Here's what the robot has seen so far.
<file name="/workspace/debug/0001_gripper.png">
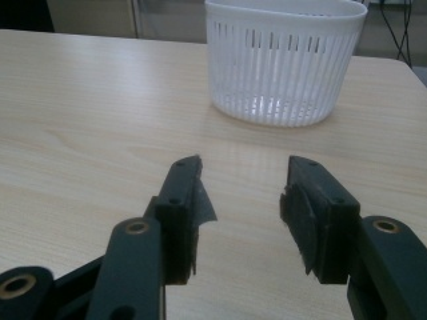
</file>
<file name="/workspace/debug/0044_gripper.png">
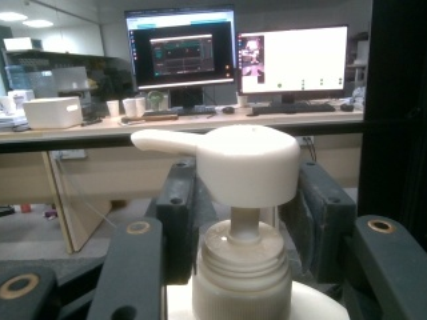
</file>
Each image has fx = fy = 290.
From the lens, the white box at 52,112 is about 146.2 centimetres away.
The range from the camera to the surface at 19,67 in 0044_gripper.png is 456.8 centimetres.
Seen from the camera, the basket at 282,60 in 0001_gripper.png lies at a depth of 22.4 centimetres.
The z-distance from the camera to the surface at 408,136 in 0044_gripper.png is 106.0 centimetres.
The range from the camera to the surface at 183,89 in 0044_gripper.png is 182.0 centimetres.
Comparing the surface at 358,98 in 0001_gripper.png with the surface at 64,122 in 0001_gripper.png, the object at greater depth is the surface at 358,98 in 0001_gripper.png.
